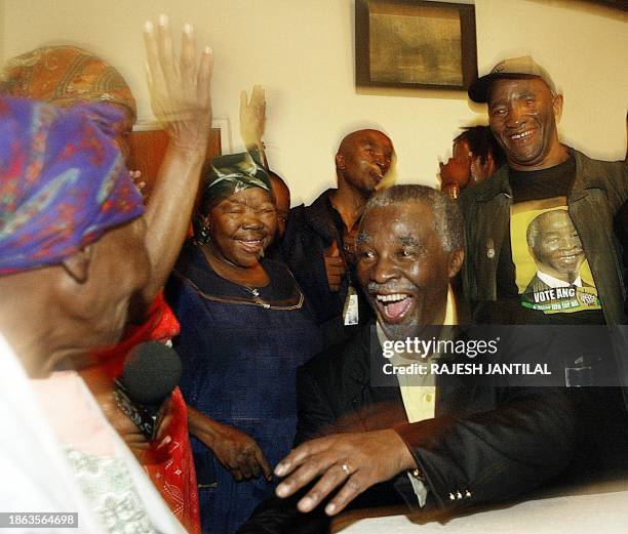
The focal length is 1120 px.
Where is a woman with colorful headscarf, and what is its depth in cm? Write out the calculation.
Pixel: (237, 342)
Opposite edges: (237, 155), (237, 527)
Size in pixels = 527 - 155 = 372 px
True size ≈ 73.7 cm
Distance from the camera = focal length · true size / size in pixels = 1120 · 73.7 / 372 = 221.9 cm
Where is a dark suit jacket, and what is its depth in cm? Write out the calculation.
Pixel: (439, 444)
Opposite edges: (298, 428), (572, 441)
Size in pixels = √((572 - 298)² + (441 - 428)²) = 274 px
True size ≈ 55.5 cm
Distance from the camera = focal length · true size / size in pixels = 1120 · 55.5 / 274 = 226.9 cm
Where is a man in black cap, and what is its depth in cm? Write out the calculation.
Pixel: (535, 196)
Opposite edges: (514, 58), (557, 321)
Size in pixels = √((557 - 514)² + (321 - 58)²) = 266 px
True size ≈ 57.7 cm
Distance from the camera = focal length · true size / size in pixels = 1120 · 57.7 / 266 = 242.9 cm
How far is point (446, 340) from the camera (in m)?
2.33
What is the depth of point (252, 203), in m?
2.23
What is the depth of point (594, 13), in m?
2.54
